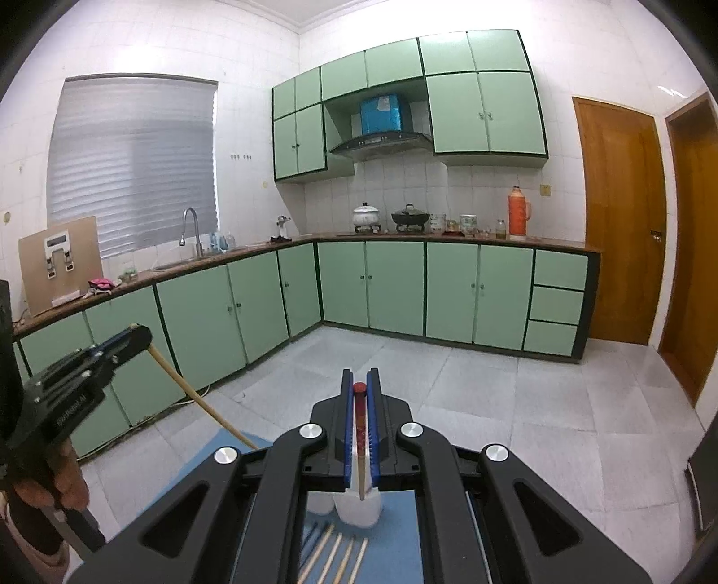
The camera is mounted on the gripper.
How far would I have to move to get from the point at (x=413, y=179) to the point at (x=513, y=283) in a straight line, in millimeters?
I get 1244mm.
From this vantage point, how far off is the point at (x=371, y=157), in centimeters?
Looks like 220.6cm.
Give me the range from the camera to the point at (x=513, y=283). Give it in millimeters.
1539mm, roughly.
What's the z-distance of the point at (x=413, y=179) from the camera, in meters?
Depth: 2.169m.
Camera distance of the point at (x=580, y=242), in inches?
I'd say 60.7in.
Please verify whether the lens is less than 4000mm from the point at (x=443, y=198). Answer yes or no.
Yes
